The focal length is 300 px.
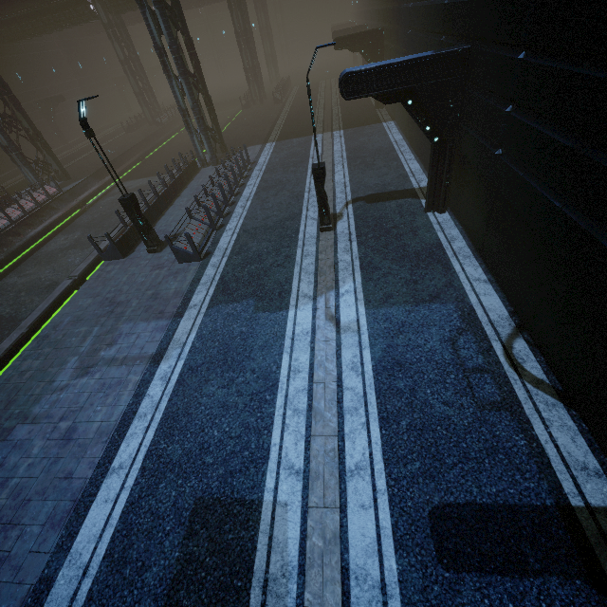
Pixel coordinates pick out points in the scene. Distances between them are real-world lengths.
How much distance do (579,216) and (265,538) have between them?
24.8ft

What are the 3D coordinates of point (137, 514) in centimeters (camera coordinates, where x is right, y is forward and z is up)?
(-315, 577, -401)

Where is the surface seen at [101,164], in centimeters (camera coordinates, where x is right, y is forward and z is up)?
(-1827, 2752, 1260)

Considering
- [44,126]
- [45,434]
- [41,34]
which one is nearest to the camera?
[45,434]

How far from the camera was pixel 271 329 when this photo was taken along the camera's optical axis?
870 centimetres

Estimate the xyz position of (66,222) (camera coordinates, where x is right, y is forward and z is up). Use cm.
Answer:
(-1619, 2077, 555)

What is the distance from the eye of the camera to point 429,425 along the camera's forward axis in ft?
19.8

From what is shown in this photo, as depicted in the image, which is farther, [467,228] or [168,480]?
[467,228]

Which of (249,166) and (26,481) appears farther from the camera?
(249,166)

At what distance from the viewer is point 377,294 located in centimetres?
898

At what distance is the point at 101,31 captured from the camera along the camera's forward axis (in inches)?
1736

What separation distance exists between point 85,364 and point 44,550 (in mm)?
4661

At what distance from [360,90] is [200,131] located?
47.0 feet

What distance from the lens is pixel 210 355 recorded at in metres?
8.40

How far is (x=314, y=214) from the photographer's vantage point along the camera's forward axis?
13359mm

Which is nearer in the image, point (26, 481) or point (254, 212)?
point (26, 481)

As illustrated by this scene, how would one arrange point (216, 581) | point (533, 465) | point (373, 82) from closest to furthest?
point (216, 581), point (533, 465), point (373, 82)

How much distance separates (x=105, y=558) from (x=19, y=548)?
189 cm

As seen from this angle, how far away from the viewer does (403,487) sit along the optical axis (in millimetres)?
5332

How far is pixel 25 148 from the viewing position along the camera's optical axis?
34906 millimetres

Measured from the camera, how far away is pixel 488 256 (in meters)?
8.80

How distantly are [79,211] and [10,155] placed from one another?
6.08 m

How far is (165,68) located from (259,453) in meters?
21.4
